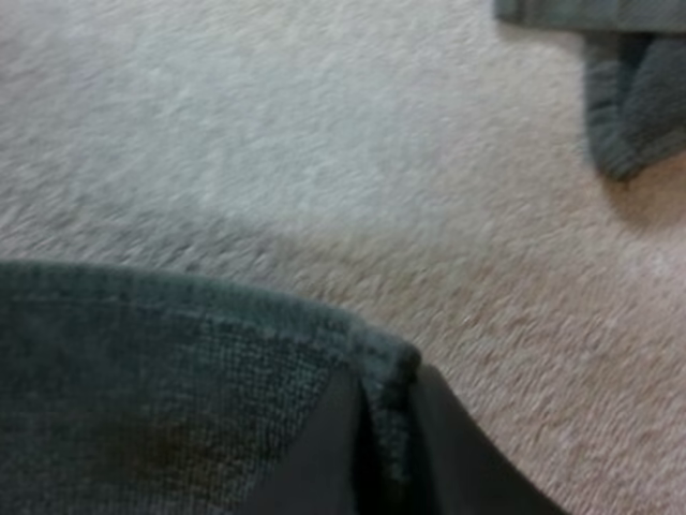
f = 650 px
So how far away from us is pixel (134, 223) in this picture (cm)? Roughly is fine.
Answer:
27
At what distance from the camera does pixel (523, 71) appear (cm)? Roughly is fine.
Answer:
27
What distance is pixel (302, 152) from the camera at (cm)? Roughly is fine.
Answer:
27
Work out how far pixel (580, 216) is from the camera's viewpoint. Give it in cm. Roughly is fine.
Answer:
26
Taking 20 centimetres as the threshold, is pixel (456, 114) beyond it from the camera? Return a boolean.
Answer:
true
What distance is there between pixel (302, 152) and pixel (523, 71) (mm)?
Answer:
98
